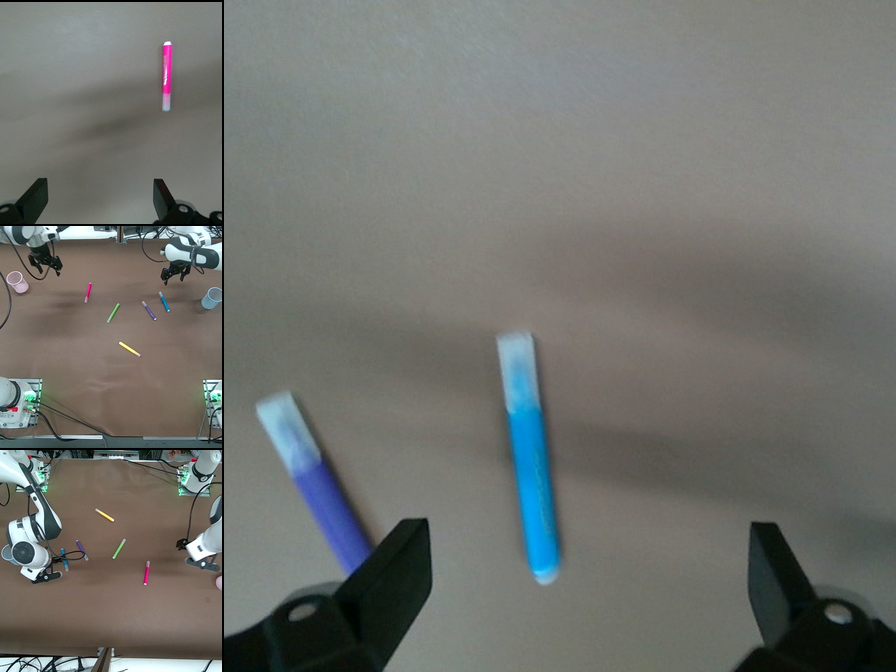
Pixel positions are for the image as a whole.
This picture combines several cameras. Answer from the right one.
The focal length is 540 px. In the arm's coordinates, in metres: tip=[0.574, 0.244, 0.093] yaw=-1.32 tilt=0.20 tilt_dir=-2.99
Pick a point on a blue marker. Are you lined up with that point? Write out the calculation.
Blue marker: at (534, 486)
Where the gripper would land: (610, 400)
Error right in the picture ≈ -0.038 m
Error up in the picture ≈ -0.043 m
Picture right, in the arm's axes = (cos(yaw), sin(yaw)) = (cos(-1.32), sin(-1.32)) = (0.248, -0.969)
Picture up, in the arm's axes = (-sin(yaw), cos(yaw)) = (0.969, 0.248)
Move = error right × picture right + error up × picture up = -0.038 × (0.248, -0.969) + (-0.043) × (0.969, 0.248) = (-0.051, 0.026) m
Goal = tip + move = (0.574, 0.244) + (-0.051, 0.026) = (0.523, 0.270) m
Length of the move = √((-0.051)² + 0.026²) = 0.057 m
Lined up (within 0.02 m)? 0.057 ≥ 0.02, so no
